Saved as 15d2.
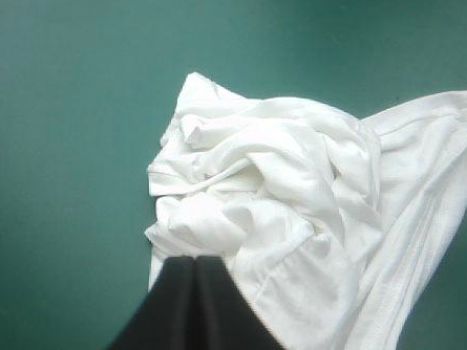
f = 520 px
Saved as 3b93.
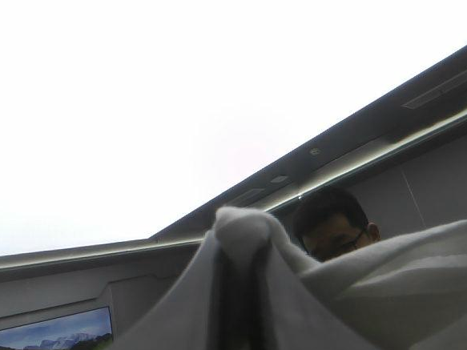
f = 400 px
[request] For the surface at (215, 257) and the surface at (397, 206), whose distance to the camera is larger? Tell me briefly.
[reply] The surface at (397, 206), I'd say.
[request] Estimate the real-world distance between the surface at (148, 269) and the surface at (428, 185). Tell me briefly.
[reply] Best guess: 3.035 metres.
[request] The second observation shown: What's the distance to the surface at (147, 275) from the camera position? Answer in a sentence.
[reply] That's 4.513 metres.
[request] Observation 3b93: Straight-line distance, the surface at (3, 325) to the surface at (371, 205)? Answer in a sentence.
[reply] They're about 3.366 metres apart.
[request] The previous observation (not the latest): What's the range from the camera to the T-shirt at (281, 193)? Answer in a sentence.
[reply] It's roughly 0.415 metres from the lens.
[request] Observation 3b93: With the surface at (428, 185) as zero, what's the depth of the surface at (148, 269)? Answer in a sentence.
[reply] It's 1.206 metres farther away.
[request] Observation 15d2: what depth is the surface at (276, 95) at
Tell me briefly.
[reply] Looks like 0.452 metres.
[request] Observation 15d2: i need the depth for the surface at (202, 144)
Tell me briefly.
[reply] About 0.429 metres from the camera.
